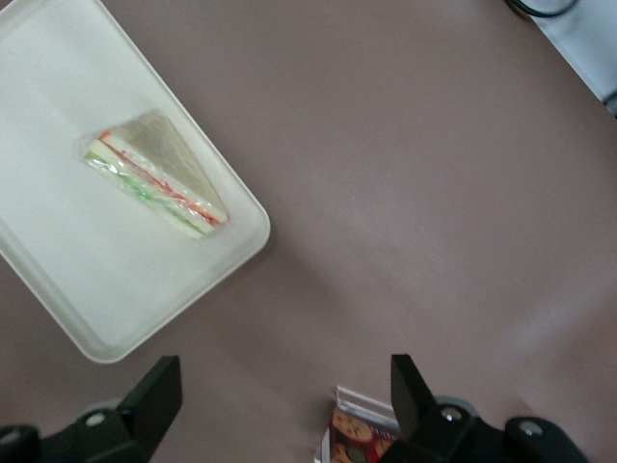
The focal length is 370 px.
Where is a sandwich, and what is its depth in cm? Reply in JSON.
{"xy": [154, 174], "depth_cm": 33.6}
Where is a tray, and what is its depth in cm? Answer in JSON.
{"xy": [58, 260], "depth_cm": 42.7}
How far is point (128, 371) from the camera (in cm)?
43.2
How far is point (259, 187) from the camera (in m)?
0.425
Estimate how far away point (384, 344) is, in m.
0.429
